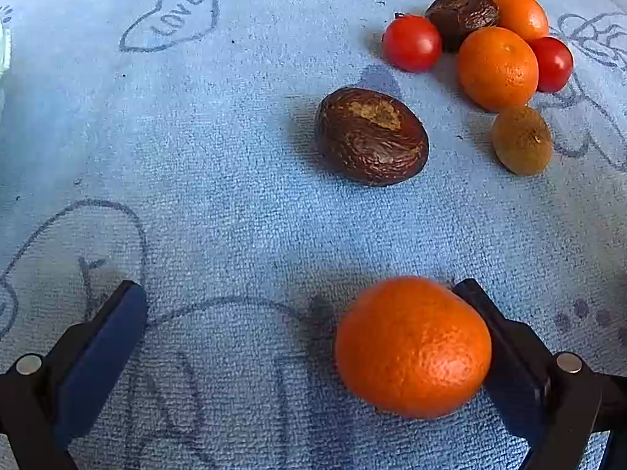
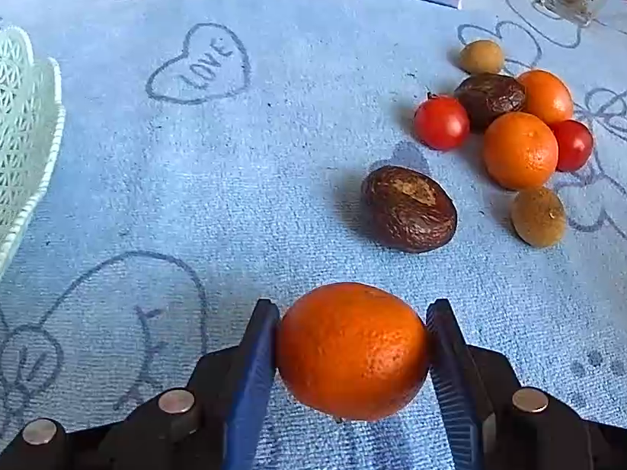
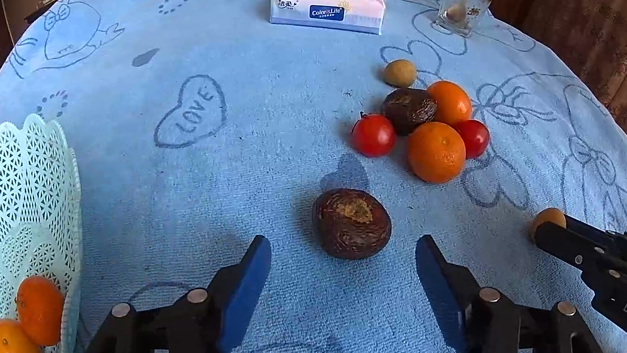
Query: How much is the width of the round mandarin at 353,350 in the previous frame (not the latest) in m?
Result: About 0.038 m.
